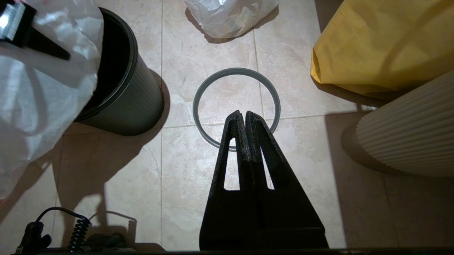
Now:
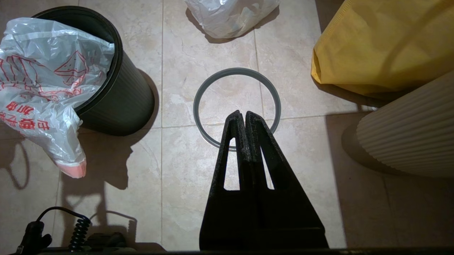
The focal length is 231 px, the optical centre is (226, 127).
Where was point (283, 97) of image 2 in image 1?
[282, 97]
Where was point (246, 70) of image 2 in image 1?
[246, 70]
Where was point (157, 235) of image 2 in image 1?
[157, 235]
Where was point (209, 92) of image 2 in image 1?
[208, 92]
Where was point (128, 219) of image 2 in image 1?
[128, 220]
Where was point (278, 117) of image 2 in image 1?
[278, 117]
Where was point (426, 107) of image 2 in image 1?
[426, 106]
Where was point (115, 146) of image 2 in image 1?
[115, 147]
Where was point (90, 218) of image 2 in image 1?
[90, 218]
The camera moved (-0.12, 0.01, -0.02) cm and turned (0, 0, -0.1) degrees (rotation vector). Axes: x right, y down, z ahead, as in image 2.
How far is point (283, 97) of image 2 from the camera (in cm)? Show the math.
Match in image 1: (282, 97)
Lens distortion: small
Without the rotation = (282, 97) rotated by (0, 0, 0.1) degrees = (282, 97)
Shift in x = 282 - 283 = -1 px, too small to triangulate
Depth ~ 68.7 cm
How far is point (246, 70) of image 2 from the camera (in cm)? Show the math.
Match in image 1: (246, 70)
Lens distortion: small
Without the rotation = (246, 70) rotated by (0, 0, 0.1) degrees = (246, 70)
Shift in x = 246 - 246 = 0 px, too small to triangulate
Depth ~ 71.3 cm
